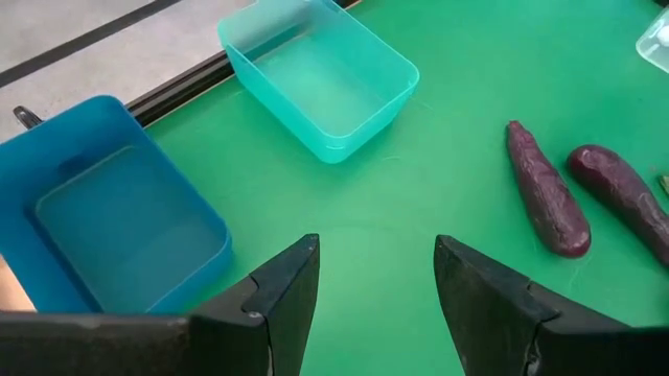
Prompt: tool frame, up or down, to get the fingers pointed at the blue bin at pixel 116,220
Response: Move the gripper down.

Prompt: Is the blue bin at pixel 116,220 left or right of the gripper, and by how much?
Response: 21.0 cm to the left.

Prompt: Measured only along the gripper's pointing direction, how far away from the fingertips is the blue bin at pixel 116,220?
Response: The blue bin at pixel 116,220 is 17.8 cm ahead.

